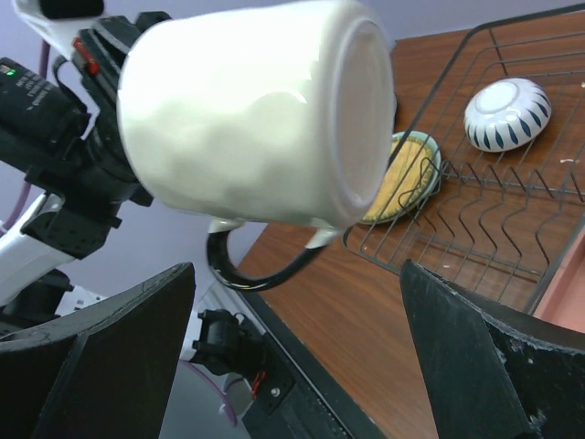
Is the pink tray seen at (561, 306) situated within 20 centimeters of the tips of the gripper's fingers, straight-line? Return a boolean.
Answer:
false
Is the pink tray seen at (561, 306) farther from the camera than the mug? Answer farther if so, closer if not.
Answer:
farther
To put the pink tray seen at (561, 306) where the mug is, should it go right or left in the photo?
Answer:
left
